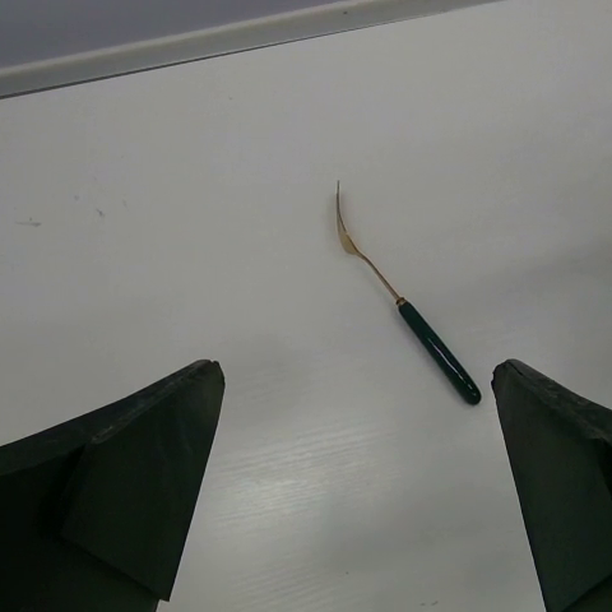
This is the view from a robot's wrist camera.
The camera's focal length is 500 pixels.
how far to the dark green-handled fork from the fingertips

0.192 m.

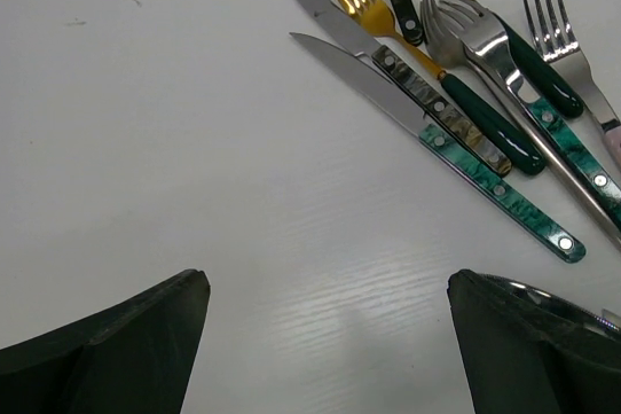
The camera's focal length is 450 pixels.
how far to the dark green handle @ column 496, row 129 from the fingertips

0.164 m.

